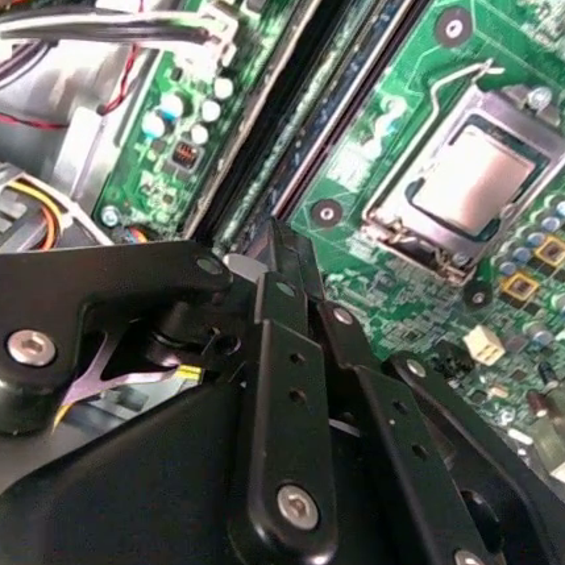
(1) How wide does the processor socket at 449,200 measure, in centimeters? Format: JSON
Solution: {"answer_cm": 6.6}
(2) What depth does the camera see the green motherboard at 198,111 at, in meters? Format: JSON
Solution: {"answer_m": 0.181}
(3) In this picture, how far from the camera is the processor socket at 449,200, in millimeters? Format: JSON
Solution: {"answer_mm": 192}
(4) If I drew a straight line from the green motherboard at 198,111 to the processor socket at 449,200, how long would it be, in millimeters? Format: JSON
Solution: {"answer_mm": 97}
